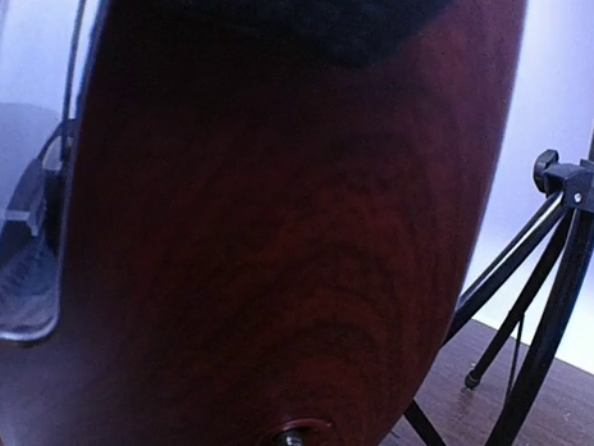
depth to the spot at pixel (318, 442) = 0.09 meters.
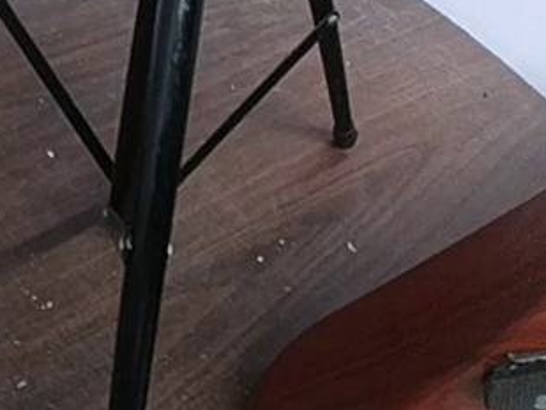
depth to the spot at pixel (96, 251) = 0.33 meters.
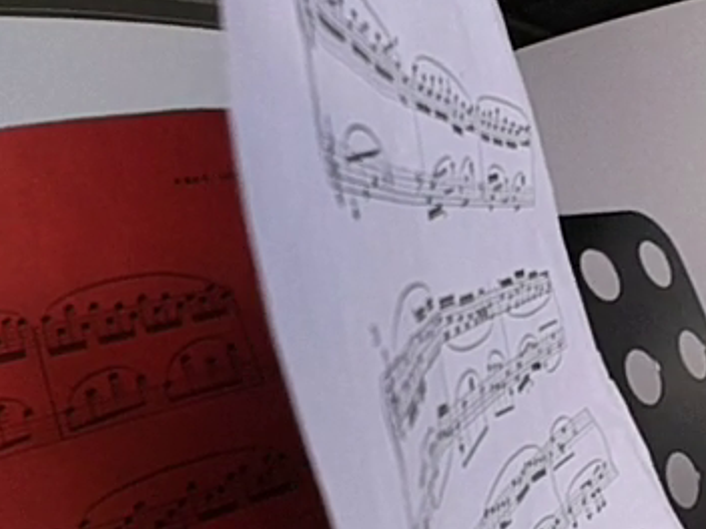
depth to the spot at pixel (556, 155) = 0.74 meters.
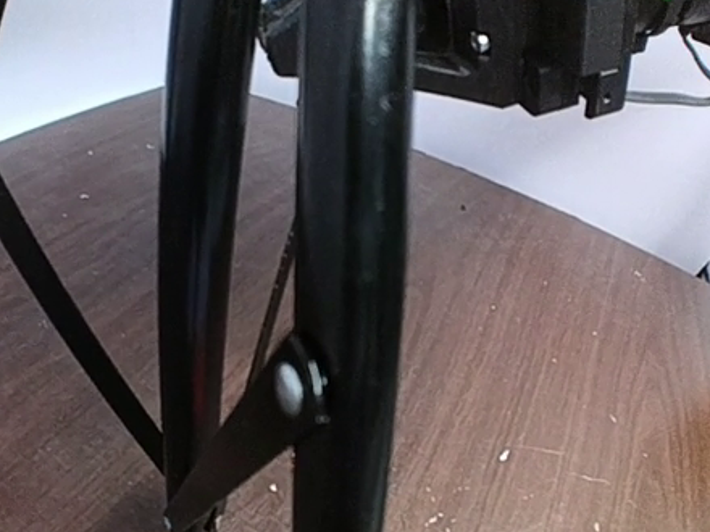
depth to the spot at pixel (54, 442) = 0.22 meters.
